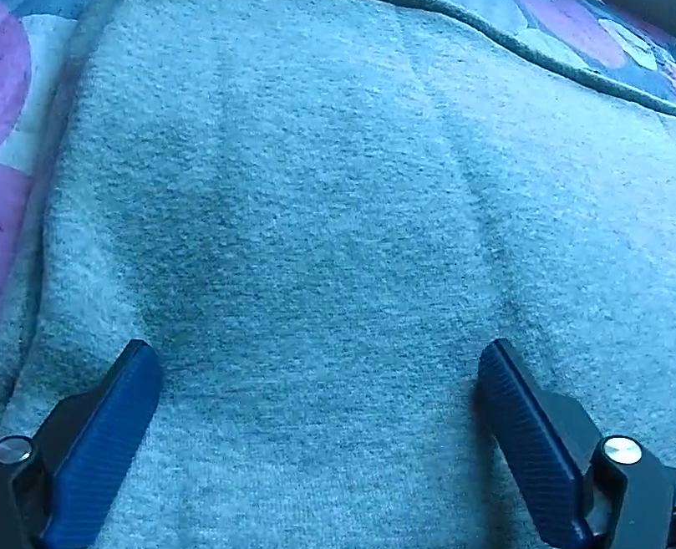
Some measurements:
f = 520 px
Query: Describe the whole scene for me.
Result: A piece of soft, heathered grey fabric with a bluish tint fills most of the view, with a few gentle creases running through it. Patterned material with purple and pale shapes shows at the left edge and along the top. Two gripper fingers with ridged blue pads reach in from the lower corners.
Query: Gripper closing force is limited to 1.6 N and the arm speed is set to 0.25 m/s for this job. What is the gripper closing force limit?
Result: 1.6 N
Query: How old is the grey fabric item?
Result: The photo can't tell me its age.
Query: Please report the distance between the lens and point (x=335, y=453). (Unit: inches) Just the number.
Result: 4.1
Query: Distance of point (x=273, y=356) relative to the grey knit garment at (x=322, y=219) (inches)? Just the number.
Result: 1.6
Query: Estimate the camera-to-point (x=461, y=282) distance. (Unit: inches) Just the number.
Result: 5.4
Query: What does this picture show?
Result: It shows an open two-fingered gripper over a grey piece of cloth lying on patterned material.
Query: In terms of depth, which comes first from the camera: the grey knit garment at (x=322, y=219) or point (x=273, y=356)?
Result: point (x=273, y=356)
